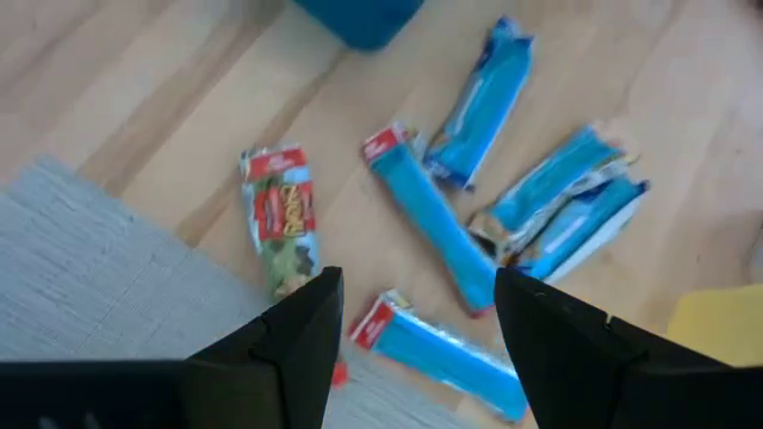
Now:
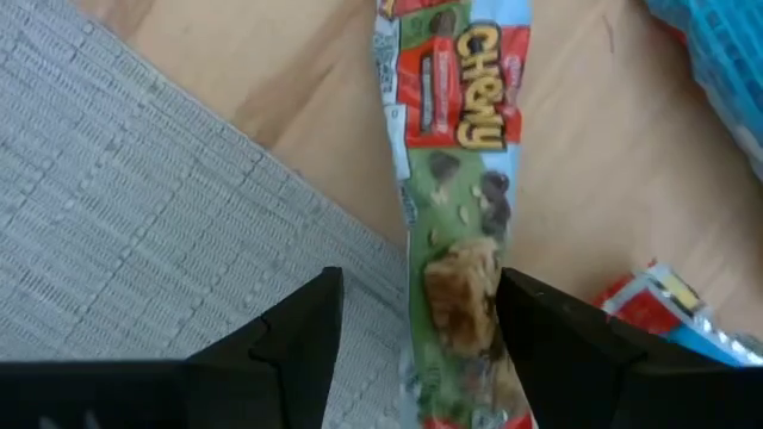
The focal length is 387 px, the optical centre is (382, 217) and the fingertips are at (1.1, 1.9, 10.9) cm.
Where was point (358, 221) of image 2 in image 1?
[242, 279]
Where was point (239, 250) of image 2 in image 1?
[176, 302]
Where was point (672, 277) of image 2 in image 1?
[397, 295]
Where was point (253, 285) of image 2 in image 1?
[186, 321]
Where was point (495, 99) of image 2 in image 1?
[298, 215]
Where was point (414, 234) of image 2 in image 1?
[266, 278]
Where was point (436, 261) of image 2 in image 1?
[277, 288]
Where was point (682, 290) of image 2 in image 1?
[401, 300]
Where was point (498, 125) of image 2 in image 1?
[302, 225]
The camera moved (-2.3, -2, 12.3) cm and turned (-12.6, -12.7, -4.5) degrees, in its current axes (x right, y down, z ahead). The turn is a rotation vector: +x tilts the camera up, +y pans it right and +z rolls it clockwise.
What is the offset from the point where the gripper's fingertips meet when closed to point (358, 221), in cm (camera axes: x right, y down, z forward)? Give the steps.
In image 1: (242, 279)
Lens distortion: small
With the camera's turn undone = (242, 279) rotated by (12.6, 12.7, 4.5) degrees = (333, 185)
Shift in y = 185 − 221 = -36 px
Pixels from centre = 185 − 217 = -32 px
Depth = (focal length × move down − pixels from centre × move ahead) / shift = (387 × (-2) − (-32) × 12.3) / (-36) = (-774 − (-393.6)) / (-36) = -380.4 / (-36) = 10.6 cm
Right of the camera = (x − centre x) × depth / focal length = (358 − 382) × 10.6 / 387 = -0.7 cm
Down from the camera = (y − centre y) × depth / focal length = (221 − 217) × 10.6 / 387 = 0.1 cm
Offset = (right, down, depth) − fingertips = (-0.7, 0.1, 10.6) − (1.1, 1.9, 10.9) = (-1.8, -1.8, -0.3) cm
Would closing now pinch that exact spot? maybe
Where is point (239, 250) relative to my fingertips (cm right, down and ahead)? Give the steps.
In image 1: (176, 302)
Lens distortion: small
With the camera's turn undone = (176, 302) rotated by (12.6, 12.7, 4.5) degrees = (277, 200)
Shift in y = 200 − 250 = -50 px
Pixels from centre = 200 − 217 = -17 px
Depth = (focal length × move down − pixels from centre × move ahead) / shift = (387 × (-2) − (-17) × 12.3) / (-50) = (-774 − (-209.1)) / (-50) = -564.9 / (-50) = 11.3 cm
Right of the camera = (x − centre x) × depth / focal length = (239 − 382) × 11.3 / 387 = -4.2 cm
Down from the camera = (y − centre y) × depth / focal length = (250 − 217) × 11.3 / 387 = 1.0 cm
Offset = (right, down, depth) − fingertips = (-4.2, 1.0, 11.3) − (1.1, 1.9, 10.9) = (-5.3, -0.9, 0.4) cm
Would closing now pinch that exact spot? no
